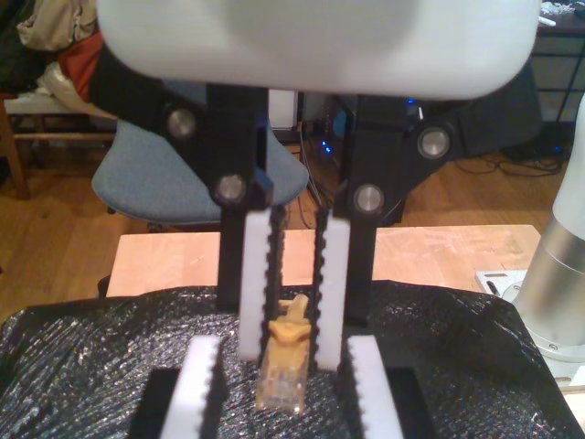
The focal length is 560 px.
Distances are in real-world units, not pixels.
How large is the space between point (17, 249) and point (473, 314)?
148.9 centimetres

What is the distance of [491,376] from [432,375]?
2.06 inches

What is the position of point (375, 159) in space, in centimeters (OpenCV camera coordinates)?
(1.8, -1.4, 12.3)

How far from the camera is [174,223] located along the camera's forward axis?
1179 mm

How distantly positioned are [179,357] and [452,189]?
1721mm

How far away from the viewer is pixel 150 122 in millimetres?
127

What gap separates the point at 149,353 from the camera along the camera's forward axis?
0.48m

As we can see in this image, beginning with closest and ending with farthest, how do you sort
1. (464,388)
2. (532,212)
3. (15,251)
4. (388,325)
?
(464,388) → (388,325) → (15,251) → (532,212)

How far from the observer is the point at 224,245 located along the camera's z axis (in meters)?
0.13

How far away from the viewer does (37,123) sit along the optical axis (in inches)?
75.51

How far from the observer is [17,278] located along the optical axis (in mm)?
1567

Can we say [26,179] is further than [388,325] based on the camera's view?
Yes

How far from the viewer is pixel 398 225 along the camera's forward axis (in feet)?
6.08

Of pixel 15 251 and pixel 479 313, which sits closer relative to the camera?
pixel 479 313

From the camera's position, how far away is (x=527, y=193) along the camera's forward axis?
2.06 metres

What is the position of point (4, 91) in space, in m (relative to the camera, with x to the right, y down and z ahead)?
(-0.869, -0.396, 1.687)

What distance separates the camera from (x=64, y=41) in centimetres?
152.4

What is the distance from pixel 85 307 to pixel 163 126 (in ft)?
1.42

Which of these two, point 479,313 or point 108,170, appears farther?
point 108,170

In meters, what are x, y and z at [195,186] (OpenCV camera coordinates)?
(-0.217, -0.083, 1.226)

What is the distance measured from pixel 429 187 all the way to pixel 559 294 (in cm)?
150.0

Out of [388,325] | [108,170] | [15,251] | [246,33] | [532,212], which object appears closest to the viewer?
[246,33]

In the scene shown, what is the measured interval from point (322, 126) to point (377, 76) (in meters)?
1.78
